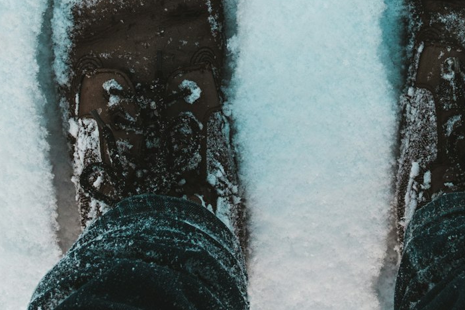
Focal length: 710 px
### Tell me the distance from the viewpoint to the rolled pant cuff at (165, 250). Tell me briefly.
About 49.1 cm.

